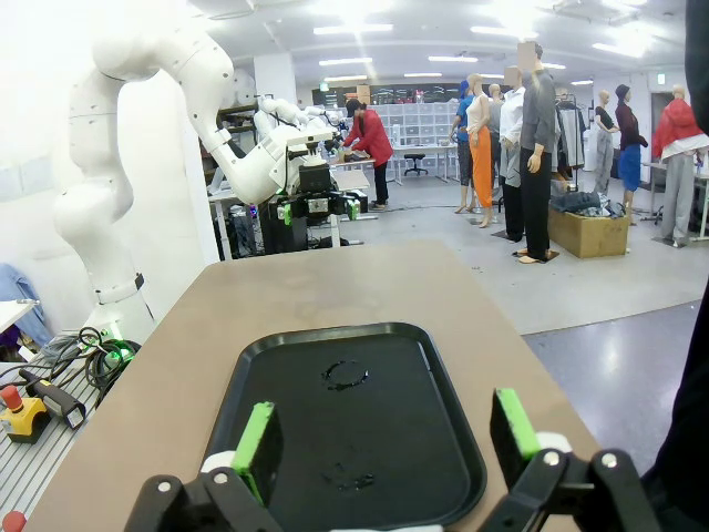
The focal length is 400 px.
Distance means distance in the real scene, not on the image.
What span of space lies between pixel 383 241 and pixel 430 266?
334.5 centimetres

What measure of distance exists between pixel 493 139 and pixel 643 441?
3582 millimetres

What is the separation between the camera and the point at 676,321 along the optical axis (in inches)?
76.39

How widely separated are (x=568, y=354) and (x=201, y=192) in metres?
2.104

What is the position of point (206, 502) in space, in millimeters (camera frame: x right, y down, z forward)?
(-37, 59, 91)

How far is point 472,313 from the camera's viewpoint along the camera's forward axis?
1.885 feet

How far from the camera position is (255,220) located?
3.732 m

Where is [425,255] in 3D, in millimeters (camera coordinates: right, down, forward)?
(163, -49, 830)

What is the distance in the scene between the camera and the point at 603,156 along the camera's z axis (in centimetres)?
463.0

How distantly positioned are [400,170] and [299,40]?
2500 mm

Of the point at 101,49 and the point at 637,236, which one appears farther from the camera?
the point at 637,236

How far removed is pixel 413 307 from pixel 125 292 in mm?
606

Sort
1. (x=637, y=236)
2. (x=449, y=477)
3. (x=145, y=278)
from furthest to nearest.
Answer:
(x=637, y=236)
(x=145, y=278)
(x=449, y=477)

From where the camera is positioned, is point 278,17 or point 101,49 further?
point 278,17

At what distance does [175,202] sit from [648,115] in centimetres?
687.2

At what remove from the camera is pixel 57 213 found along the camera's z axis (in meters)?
0.627

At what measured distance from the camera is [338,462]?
0.344 m

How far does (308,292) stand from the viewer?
0.734 m

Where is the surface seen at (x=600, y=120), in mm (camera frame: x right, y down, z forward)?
(3297, -2062, 4254)

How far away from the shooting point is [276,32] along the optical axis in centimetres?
468.4

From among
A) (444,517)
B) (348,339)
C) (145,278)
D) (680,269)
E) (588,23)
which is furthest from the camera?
(588,23)

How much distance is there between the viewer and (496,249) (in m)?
3.488

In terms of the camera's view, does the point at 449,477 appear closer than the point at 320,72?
Yes
